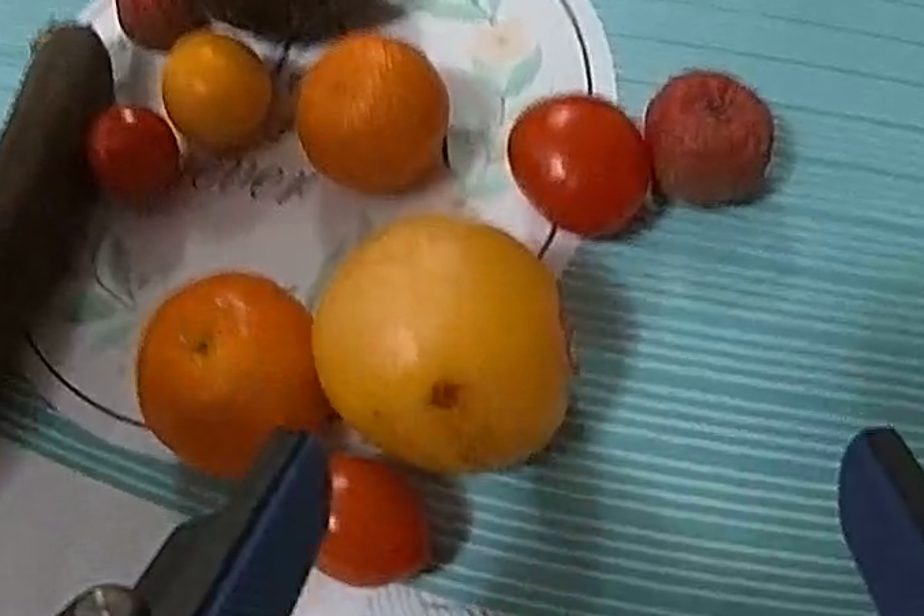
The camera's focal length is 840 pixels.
Input: If the dull red fruit at x=706, y=137 had been mistakenly moved to exactly where the tomato at x=374, y=519 is, which way would it need to go back in the image, right or left?
Options: left | right
Output: right
Input: Which side of the big yellow orange at x=442, y=339, right or left from the camera's view, is nearer to the dull red fruit at x=706, y=137 for a hand to reach in?
Options: left | right
Output: right
Input: If the picture loses rows of pixels from its top, does the dull red fruit at x=706, y=137 outlast the big yellow orange at x=442, y=339?
Options: yes | no
Output: no
